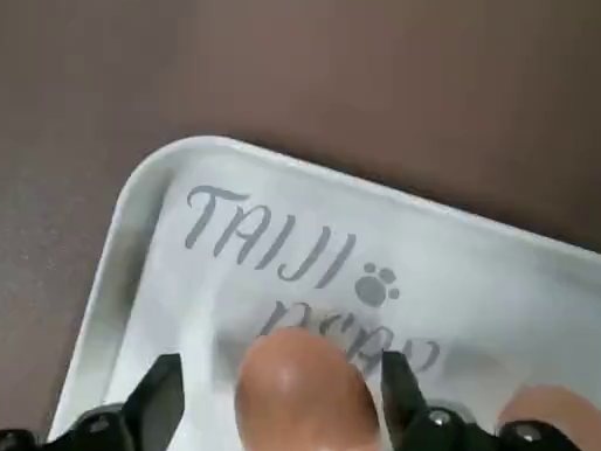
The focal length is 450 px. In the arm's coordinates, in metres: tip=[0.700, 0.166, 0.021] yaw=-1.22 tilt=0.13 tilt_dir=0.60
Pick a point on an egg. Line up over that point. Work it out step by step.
Egg: pixel (305, 400)
Where the gripper would land: (285, 364)
Error right in the picture ≈ 0.008 m
Error up in the picture ≈ -0.002 m
Picture right, in the arm's axes = (cos(yaw), sin(yaw)) = (cos(-1.22), sin(-1.22)) = (0.344, -0.939)
Picture up, in the arm's axes = (-sin(yaw), cos(yaw)) = (0.939, 0.344)
Move = error right · picture right + error up · picture up = 0.008 · (0.344, -0.939) + (-0.002) · (0.939, 0.344) = (0.001, -0.008) m
Target = tip + move = (0.700, 0.166) + (0.001, -0.008) = (0.701, 0.158) m
Length of the move = √(0.001² + (-0.008)²) = 0.008 m
Lined up already (within 0.02 m)? 0.008 < 0.02, so yes
